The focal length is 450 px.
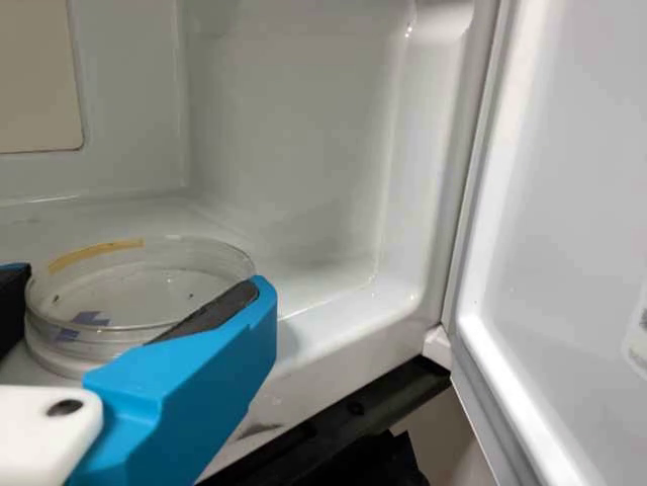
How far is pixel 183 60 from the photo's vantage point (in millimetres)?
379

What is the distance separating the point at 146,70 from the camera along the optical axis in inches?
14.58

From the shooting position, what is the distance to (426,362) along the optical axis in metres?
0.22

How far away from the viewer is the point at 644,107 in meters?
0.12
